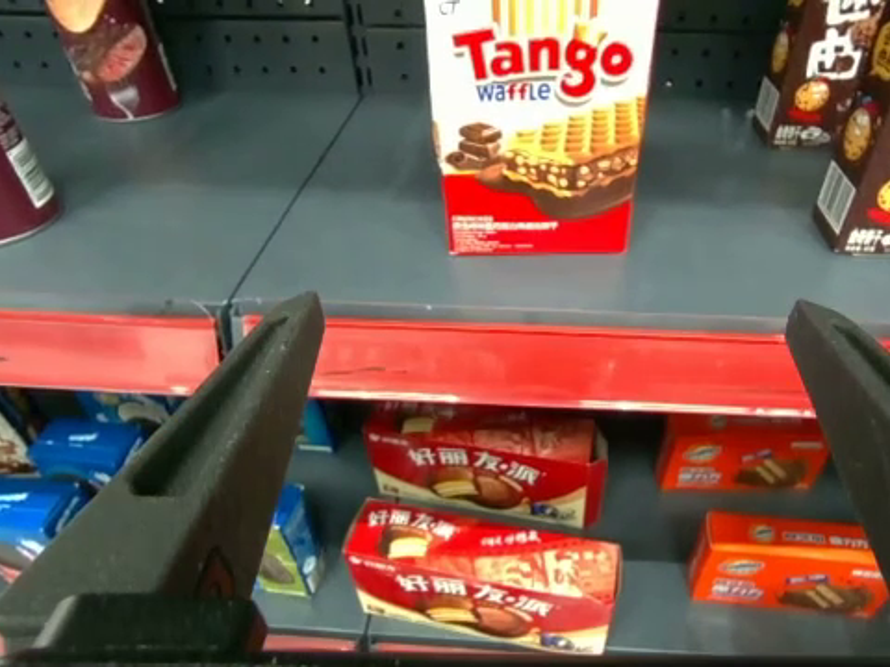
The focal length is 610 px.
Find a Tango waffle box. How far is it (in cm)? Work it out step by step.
Location: (501, 582)
Edges: (345, 552), (615, 604)
Apparent size = sqrt((615 - 345)^2 + (604 - 552)^2) = 275 px
True size ≈ 22.3 cm
Distance = focal length * true size / apparent size = 610 * 22.3 / 275 = 49.5 cm
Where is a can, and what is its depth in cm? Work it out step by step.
Location: (108, 37)
Edges: (72, 69), (157, 37)
Apparent size = sqrt((157 - 72)^2 + (69 - 37)^2) = 91 px
True size ≈ 6.3 cm
Distance = focal length * true size / apparent size = 610 * 6.3 / 91 = 42.2 cm
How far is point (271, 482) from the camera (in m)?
0.09
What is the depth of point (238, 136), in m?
0.43
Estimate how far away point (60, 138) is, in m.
0.43
